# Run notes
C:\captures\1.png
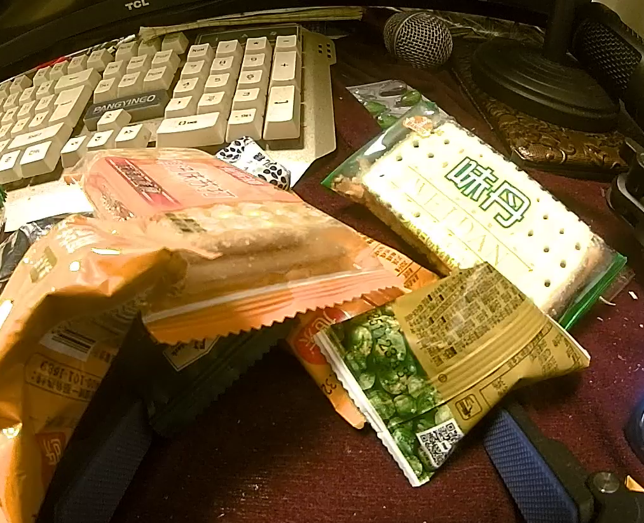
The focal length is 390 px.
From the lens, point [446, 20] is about 10.6 in away.
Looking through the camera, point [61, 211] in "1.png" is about 7.1 in away.
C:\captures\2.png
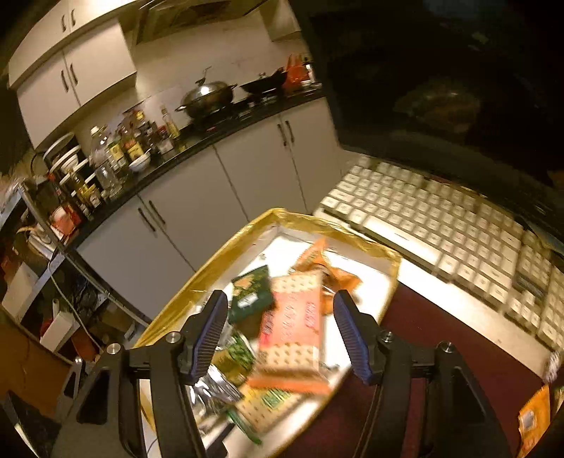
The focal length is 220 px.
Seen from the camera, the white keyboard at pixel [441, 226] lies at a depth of 8.3 in.
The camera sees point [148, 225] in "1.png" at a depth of 3.4 in.
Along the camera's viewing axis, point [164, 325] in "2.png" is 8.5 in out.
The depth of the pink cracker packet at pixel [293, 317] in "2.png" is 7.2 in.
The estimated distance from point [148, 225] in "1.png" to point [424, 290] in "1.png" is 2.7 in.
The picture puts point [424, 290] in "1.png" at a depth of 3.8 in.
